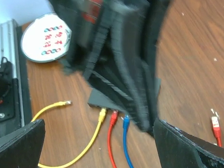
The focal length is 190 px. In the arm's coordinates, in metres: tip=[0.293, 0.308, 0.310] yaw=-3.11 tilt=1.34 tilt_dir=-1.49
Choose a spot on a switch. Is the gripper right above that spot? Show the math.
Switch: at (99, 98)
Spot straight below the gripper: (126, 166)
Gap right in the picture: about -0.055 m
Gap up in the picture: about 0.157 m
Picture right, in the arm's axes = (cos(yaw), sin(yaw)) = (cos(-3.11), sin(-3.11)) = (-1.000, -0.032)
Picture up, in the arm's axes = (-sin(yaw), cos(yaw)) = (0.032, -1.000)
Move = gap right * picture right + gap up * picture up = -0.055 * (-1.000, -0.032) + 0.157 * (0.032, -1.000) = (0.060, -0.155) m
Goal = tip + move = (0.293, 0.308) + (0.060, -0.155) = (0.353, 0.153) m
Distance to move = sqrt(0.060^2 + (-0.155)^2) = 0.166 m
Lined up (within 0.02 m)? 0.166 >= 0.02, so no
